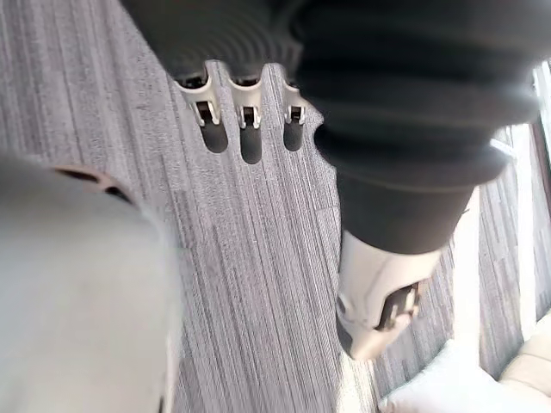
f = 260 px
Q1. Distance of the surface at (x=217, y=36) from the lens?
A1. 6.8 cm

Q2. How far is it from the surface at (x=217, y=36) over to the surface at (x=306, y=282)?
A2. 69.1 cm

Q3. The surface at (x=253, y=279) or the surface at (x=20, y=175), which one's closer?
A3. the surface at (x=20, y=175)

